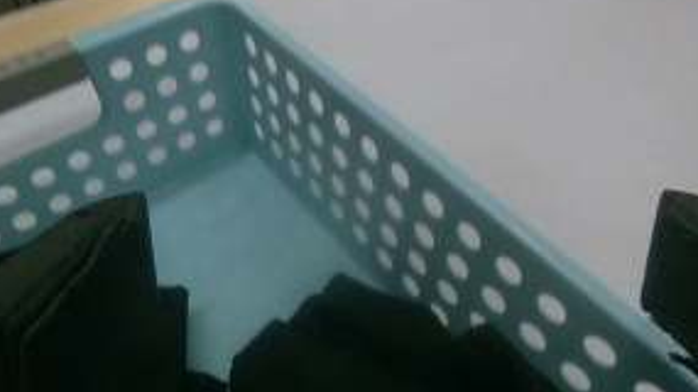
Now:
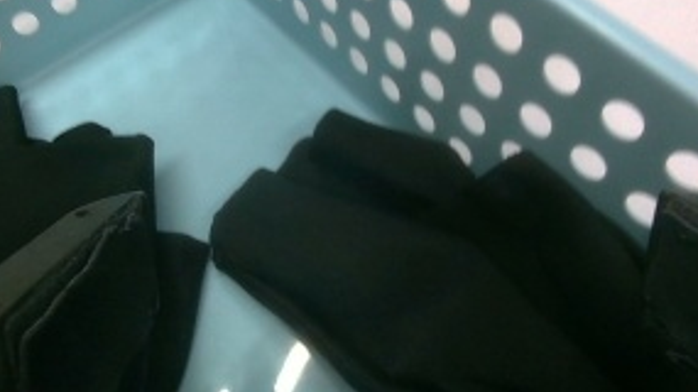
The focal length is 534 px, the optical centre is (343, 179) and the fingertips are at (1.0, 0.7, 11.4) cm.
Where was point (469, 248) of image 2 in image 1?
out of view
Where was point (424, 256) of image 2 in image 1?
out of view
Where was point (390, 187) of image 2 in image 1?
[381, 344]
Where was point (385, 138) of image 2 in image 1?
[379, 300]
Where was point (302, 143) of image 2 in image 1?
[311, 299]
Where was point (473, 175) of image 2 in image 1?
[450, 336]
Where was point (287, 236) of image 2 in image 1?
[296, 383]
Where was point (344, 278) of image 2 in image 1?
out of view
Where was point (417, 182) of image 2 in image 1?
[403, 340]
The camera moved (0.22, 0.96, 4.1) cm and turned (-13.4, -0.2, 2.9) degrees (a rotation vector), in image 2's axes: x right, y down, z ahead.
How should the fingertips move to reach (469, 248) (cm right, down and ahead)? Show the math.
Match in image 1: out of view, so can't triangulate
Depth by eye ≈ 13.6 cm
Right of the camera = (x - centre x) * depth / focal length = (469 - 343) * 13.6 / 534 = 3.2 cm
Down from the camera = (y - centre y) * depth / focal length = (248 - 179) * 13.6 / 534 = 1.8 cm
Offset = (right, down, depth) - fingertips = (3.2, 1.8, 13.6) - (1.0, 0.7, 11.4) = (2.2, 1.1, 2.2) cm
Would closing now pinch that exact spot? no
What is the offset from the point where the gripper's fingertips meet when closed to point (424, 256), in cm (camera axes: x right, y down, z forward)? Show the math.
Match in image 1: out of view, so can't triangulate
Depth by eye ≈ 13.8 cm
Right of the camera = (x - centre x) * depth / focal length = (424 - 343) * 13.8 / 534 = 2.1 cm
Down from the camera = (y - centre y) * depth / focal length = (256 - 179) * 13.8 / 534 = 2.0 cm
Offset = (right, down, depth) - fingertips = (2.1, 2.0, 13.8) - (1.0, 0.7, 11.4) = (1.1, 1.3, 2.4) cm
Would closing now pinch that exact spot? no
